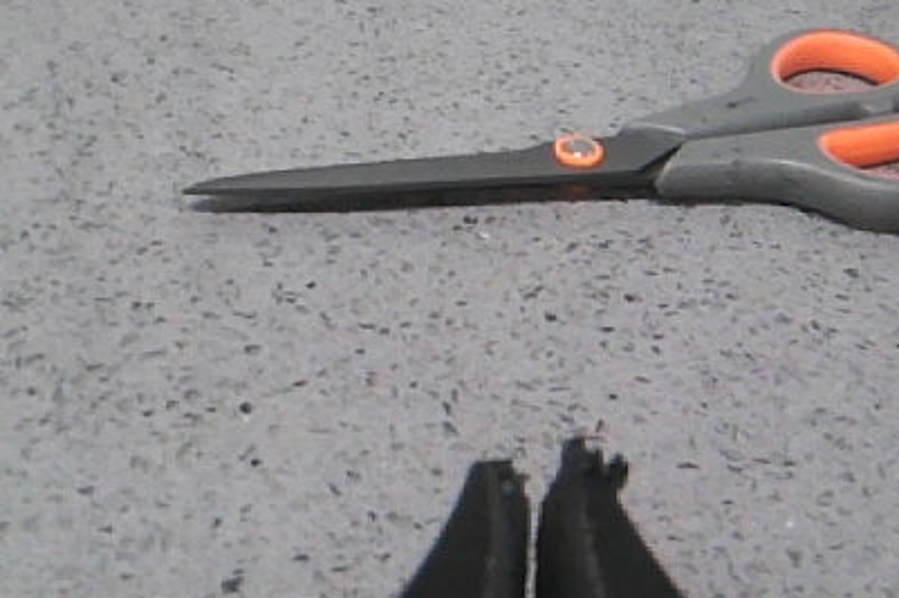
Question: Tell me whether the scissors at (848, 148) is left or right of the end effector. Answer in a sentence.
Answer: I'd say right.

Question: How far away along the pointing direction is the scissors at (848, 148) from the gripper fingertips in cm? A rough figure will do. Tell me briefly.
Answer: Approx. 15 cm.

